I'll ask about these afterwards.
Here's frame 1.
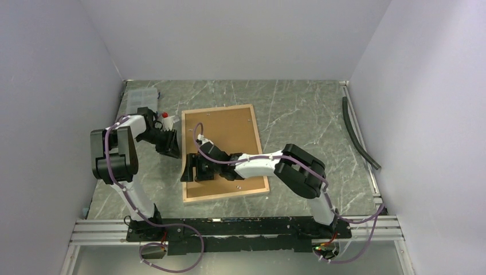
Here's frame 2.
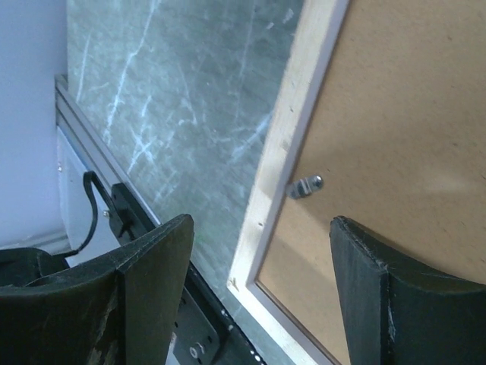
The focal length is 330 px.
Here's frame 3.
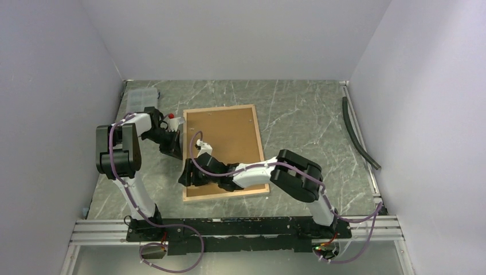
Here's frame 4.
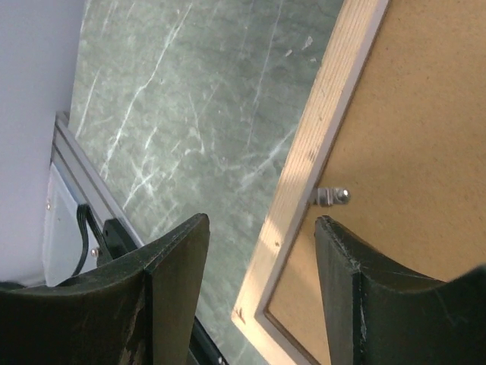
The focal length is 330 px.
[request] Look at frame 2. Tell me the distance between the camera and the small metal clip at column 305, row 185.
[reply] 160 millimetres from the camera.
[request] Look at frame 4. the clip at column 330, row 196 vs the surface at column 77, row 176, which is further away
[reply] The surface at column 77, row 176, I'd say.
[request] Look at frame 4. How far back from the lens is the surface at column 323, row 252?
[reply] I'd estimate 124 millimetres.
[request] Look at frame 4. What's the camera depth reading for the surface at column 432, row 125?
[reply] 115 millimetres.
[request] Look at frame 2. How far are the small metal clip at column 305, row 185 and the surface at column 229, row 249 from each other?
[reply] About 104 millimetres, straight-line.
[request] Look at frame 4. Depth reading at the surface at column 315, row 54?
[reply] Maybe 162 millimetres.
